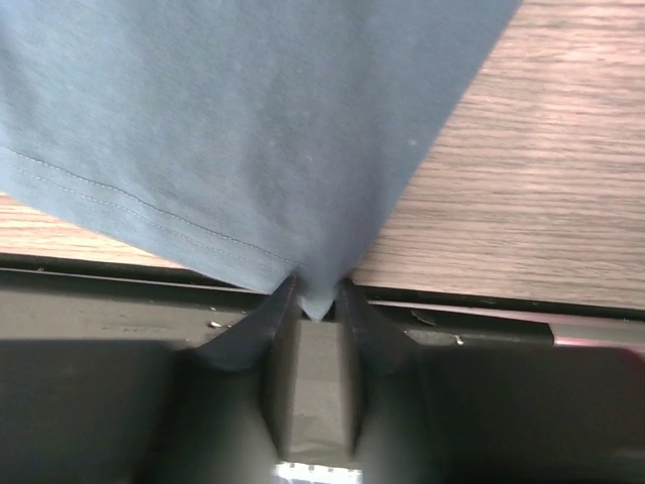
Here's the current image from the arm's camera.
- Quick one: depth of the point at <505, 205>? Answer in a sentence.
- The camera is separated from the point at <505, 205> by 125 millimeters.
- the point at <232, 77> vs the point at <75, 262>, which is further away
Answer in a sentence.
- Of the point at <232, 77> and the point at <75, 262>, the one sitting further away is the point at <75, 262>.
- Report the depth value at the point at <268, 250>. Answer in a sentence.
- From the viewpoint of this photo, the point at <268, 250> is 145 millimeters away.
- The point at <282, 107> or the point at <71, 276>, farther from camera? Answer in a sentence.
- Of the point at <282, 107> and the point at <71, 276>, the one sitting further away is the point at <71, 276>.
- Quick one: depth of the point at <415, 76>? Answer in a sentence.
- Along the camera's viewing axis, the point at <415, 76> is 107 millimeters out.
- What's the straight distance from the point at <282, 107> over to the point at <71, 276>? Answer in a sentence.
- From the point at <282, 107> to the point at <71, 276> it is 120 millimeters.
